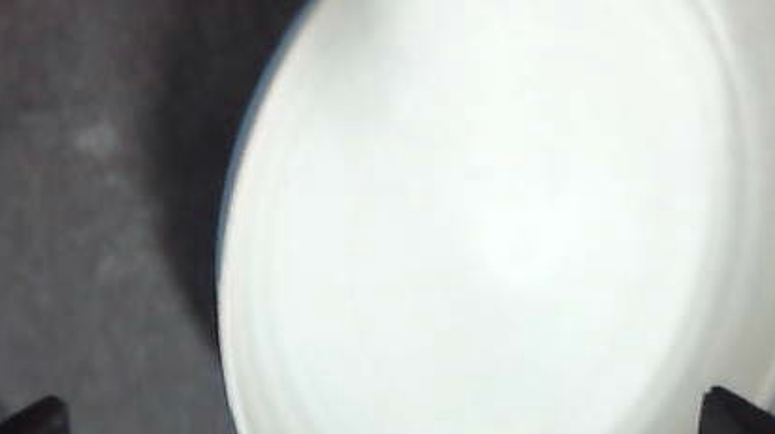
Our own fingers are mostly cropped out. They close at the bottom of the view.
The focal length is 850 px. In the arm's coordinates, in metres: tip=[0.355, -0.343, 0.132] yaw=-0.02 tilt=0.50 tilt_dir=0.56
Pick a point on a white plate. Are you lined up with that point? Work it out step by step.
White plate: at (527, 232)
Where the gripper would land: (240, 307)
Error right in the image: about 0.089 m
Error up in the image: about 0.012 m
Image right, in the arm's axes = (cos(yaw), sin(yaw)) = (cos(-0.02), sin(-0.02)) = (1.000, -0.020)
Image up, in the arm's axes = (-sin(yaw), cos(yaw)) = (0.020, 1.000)
Move = error right * image right + error up * image up = 0.089 * (1.000, -0.020) + 0.012 * (0.020, 1.000) = (0.089, 0.010) m
Goal = tip + move = (0.355, -0.343) + (0.089, 0.010) = (0.444, -0.333) m
Distance to move = sqrt(0.089^2 + 0.010^2) = 0.090 m
Lined up (within 0.02 m)? 0.090 >= 0.02, so no
